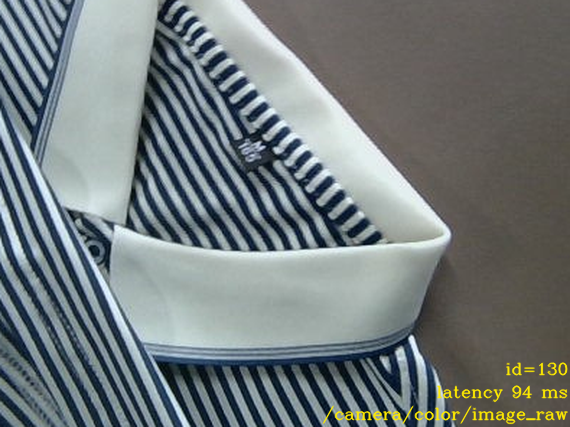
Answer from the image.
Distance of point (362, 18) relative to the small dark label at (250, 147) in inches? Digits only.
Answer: 3
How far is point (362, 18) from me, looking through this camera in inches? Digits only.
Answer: 11
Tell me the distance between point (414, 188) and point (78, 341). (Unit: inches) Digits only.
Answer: 6
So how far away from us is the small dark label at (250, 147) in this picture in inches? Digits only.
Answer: 10
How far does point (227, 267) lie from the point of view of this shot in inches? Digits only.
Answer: 10
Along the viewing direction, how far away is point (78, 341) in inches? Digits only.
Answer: 10
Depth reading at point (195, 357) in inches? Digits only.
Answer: 10
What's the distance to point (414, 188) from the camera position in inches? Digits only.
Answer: 10
